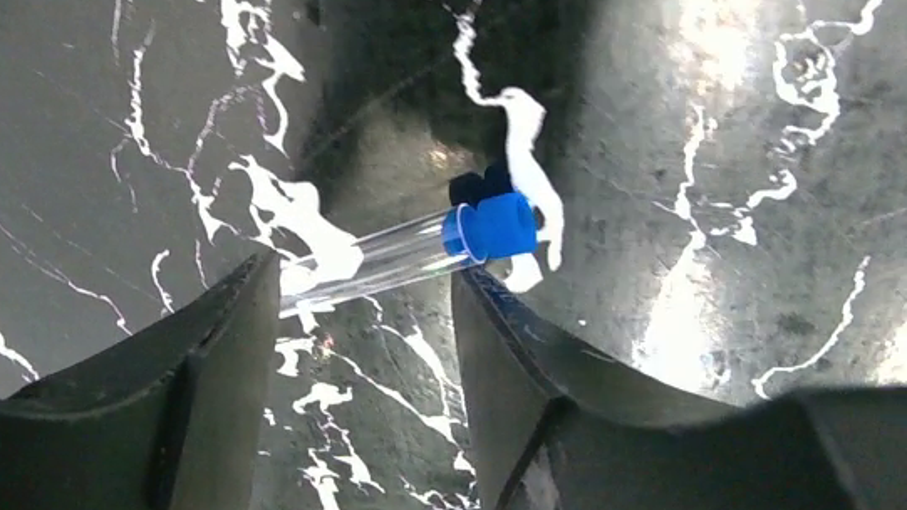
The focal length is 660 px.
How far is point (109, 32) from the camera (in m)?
0.134
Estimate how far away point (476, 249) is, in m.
0.139
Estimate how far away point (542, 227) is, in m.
0.139
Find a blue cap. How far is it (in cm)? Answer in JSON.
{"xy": [498, 228], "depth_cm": 13.6}
